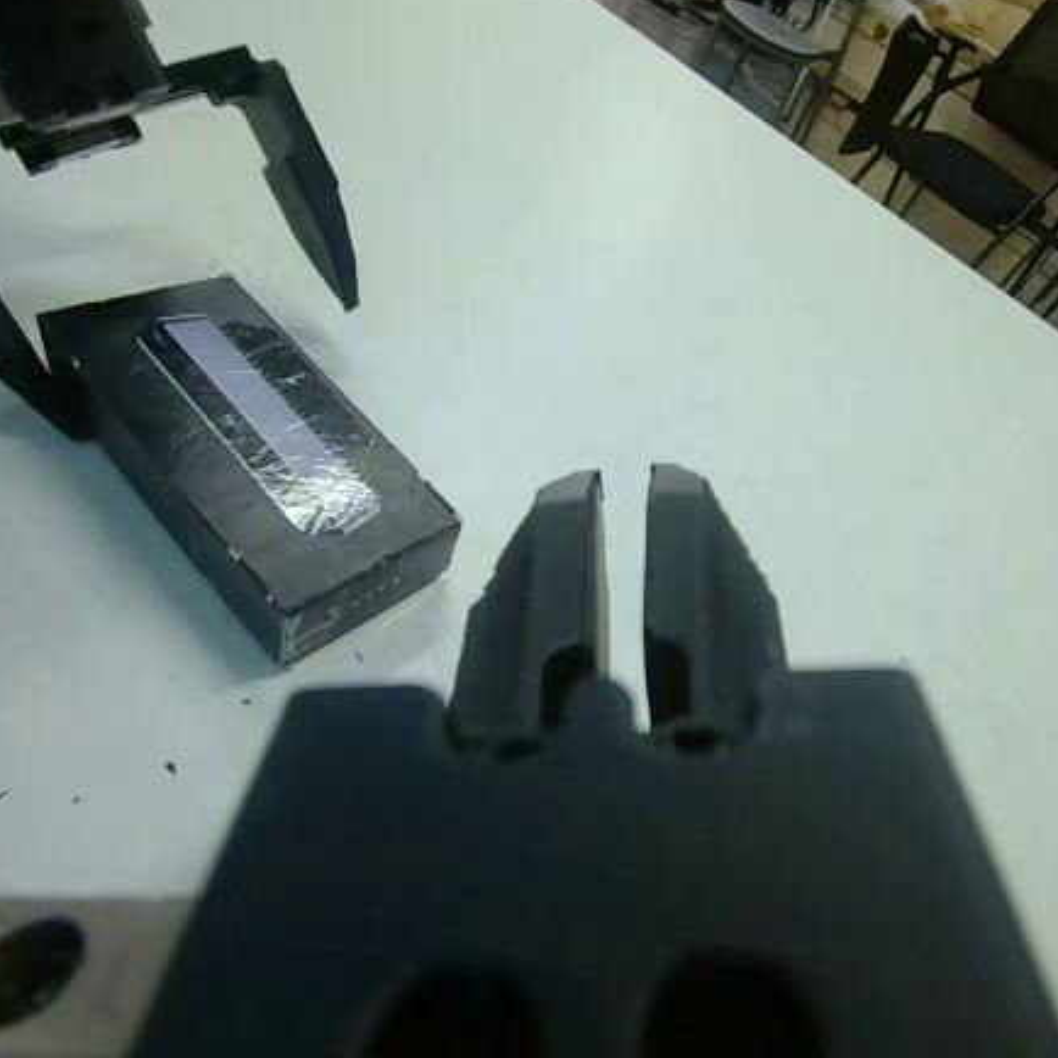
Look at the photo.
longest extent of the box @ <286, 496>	5 inches
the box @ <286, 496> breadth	2 inches
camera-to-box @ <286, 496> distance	7 inches
